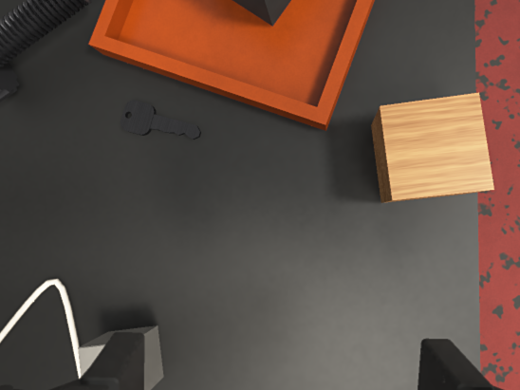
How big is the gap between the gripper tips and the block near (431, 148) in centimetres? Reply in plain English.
Straight-line range from the fingertips to the block near (431, 148): 11.4 cm.
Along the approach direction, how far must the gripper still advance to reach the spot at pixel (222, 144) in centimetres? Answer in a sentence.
Measured along the approach axis, the fingertips are short of the spot at pixel (222, 144) by 12.4 cm.
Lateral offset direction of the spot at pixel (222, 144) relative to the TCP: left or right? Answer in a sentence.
Measured against the claw, the spot at pixel (222, 144) lies left.
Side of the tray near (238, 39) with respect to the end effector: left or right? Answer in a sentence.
Relative to the end effector, the tray falls on the left.
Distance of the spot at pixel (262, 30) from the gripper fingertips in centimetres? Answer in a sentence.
The spot at pixel (262, 30) lies roughly 18.3 cm from the fingertips.
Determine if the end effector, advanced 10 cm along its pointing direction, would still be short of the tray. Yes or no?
Yes.
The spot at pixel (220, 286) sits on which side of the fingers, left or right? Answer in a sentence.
To line up with the spot at pixel (220, 286), the gripper must shift left.
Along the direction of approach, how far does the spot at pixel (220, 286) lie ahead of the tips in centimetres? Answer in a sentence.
The axial distance from the jaws to the spot at pixel (220, 286) is 10.9 cm.
